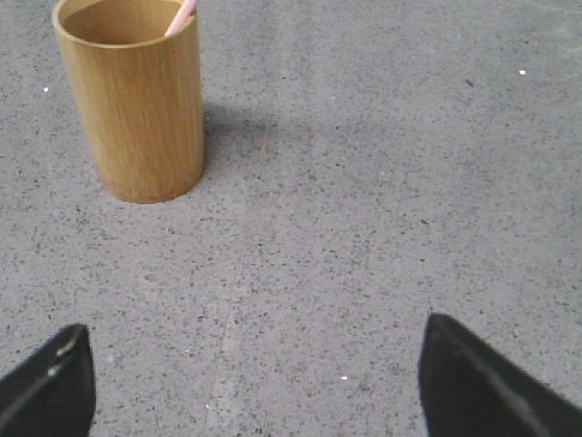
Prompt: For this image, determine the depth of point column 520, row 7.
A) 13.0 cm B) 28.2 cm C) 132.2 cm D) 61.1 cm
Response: D

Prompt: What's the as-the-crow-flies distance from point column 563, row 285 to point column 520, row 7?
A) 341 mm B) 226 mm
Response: A

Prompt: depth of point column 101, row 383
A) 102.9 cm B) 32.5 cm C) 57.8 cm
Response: B

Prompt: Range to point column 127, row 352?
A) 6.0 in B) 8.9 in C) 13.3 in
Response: C

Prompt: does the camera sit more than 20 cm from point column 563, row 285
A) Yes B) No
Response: A

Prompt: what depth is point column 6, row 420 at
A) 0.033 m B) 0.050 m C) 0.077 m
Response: C

